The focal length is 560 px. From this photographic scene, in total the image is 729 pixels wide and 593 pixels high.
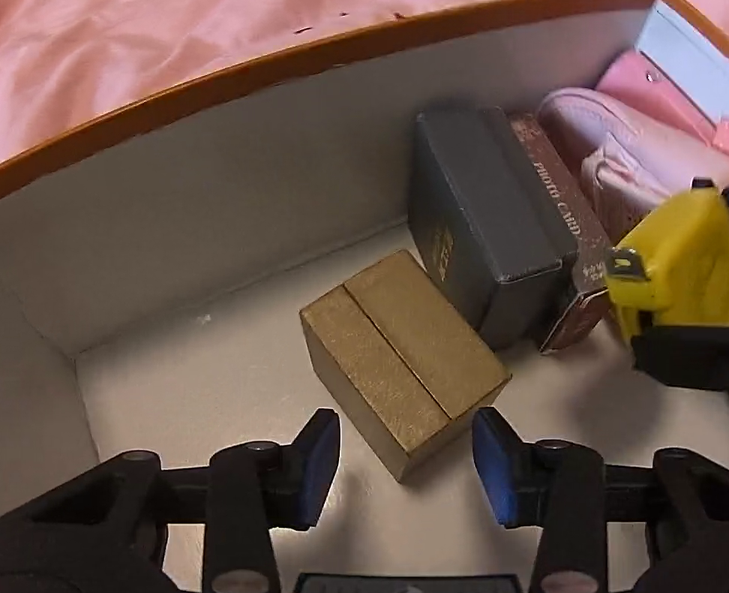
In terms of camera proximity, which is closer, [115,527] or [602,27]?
[115,527]

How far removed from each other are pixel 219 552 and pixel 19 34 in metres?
0.424

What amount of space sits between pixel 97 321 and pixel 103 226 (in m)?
0.060

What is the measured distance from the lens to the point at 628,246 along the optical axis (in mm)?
134

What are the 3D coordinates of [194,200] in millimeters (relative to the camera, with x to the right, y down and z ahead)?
(-61, -34, 191)

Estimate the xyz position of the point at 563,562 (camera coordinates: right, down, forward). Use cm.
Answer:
(2.5, 3.5, 6.4)

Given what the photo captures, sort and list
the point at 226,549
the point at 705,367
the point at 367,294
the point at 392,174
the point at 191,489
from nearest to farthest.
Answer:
1. the point at 226,549
2. the point at 191,489
3. the point at 705,367
4. the point at 367,294
5. the point at 392,174

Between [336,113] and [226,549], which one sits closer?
[226,549]

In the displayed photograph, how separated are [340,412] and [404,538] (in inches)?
2.28

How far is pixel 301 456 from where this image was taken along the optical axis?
11.3cm

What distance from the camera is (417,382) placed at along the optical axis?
17.2 cm

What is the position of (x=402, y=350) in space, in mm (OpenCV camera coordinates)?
(12, 17, 177)

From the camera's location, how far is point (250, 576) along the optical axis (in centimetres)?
6.5

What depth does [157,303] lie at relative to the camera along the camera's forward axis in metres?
0.231

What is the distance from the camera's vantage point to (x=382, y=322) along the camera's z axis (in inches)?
7.14

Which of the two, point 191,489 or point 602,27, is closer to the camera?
point 191,489

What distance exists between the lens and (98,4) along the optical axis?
34.1 cm

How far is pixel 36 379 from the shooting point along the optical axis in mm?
186

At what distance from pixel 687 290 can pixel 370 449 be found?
0.138 meters

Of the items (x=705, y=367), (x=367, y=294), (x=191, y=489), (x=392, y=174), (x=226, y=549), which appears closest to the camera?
(x=226, y=549)

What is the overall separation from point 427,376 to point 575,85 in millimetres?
154

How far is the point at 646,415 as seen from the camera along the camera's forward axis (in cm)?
22.4

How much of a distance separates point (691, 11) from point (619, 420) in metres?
0.183
